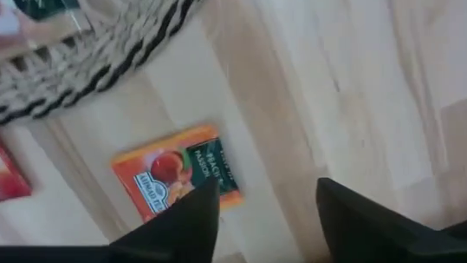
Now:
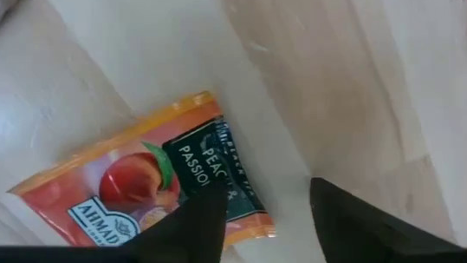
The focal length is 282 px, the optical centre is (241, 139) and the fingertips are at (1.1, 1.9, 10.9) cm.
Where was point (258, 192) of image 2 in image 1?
[235, 178]
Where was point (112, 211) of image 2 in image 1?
[155, 180]
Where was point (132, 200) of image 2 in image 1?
[166, 176]
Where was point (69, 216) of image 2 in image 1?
[133, 179]
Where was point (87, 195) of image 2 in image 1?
[144, 170]
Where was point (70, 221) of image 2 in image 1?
[133, 182]
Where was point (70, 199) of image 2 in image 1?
[135, 170]
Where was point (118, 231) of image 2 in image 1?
[156, 191]
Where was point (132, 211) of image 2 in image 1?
[165, 181]
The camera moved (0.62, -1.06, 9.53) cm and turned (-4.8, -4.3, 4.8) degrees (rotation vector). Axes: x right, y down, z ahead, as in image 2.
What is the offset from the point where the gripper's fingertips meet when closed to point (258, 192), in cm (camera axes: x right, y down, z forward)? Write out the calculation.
Same point in image 1: (235, 178)
Lens distortion: small
With the camera's turn undone = (235, 178) rotated by (4.8, 4.3, -4.8) degrees = (258, 154)
Shift in y = 154 - 192 = -38 px
Pixels from centre = 154 - 139 = 15 px
Depth = (focal length × move down - pixels from centre × move ahead) / shift = (282 × (-1.06) - 15 × 9.53) / (-38) = (-298.92 - 142.95) / (-38) = -441.87 / (-38) = 11.6 cm
Right of the camera = (x - centre x) × depth / focal length = (258 - 241) × 11.6 / 282 = 0.7 cm
Down from the camera = (y - centre y) × depth / focal length = (192 - 139) × 11.6 / 282 = 2.2 cm
Offset = (right, down, depth) - fingertips = (0.7, 2.2, 11.6) - (1.1, 1.9, 10.9) = (-0.4, 0.3, 0.7) cm
Between the fingers? maybe
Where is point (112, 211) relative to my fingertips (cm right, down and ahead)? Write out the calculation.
Same point in image 1: (155, 180)
Lens distortion: small
With the camera's turn undone = (155, 180) rotated by (4.8, 4.3, -4.8) degrees = (181, 162)
Shift in x = 181 - 112 = 69 px
Pixels from centre = 181 - 241 = -60 px
Depth = (focal length × move right - pixels from centre × move ahead) / shift = (282 × 0.62 - (-60) × 9.53) / 69 = (174.84 - (-571.8)) / 69 = 746.64 / 69 = 10.8 cm
Right of the camera = (x - centre x) × depth / focal length = (112 - 241) × 10.8 / 282 = -4.9 cm
Down from the camera = (y - centre y) × depth / focal length = (211 - 139) × 10.8 / 282 = 2.8 cm
Offset = (right, down, depth) - fingertips = (-4.9, 2.8, 10.8) - (1.1, 1.9, 10.9) = (-6.0, 0.9, -0.1) cm
Between the fingers? no
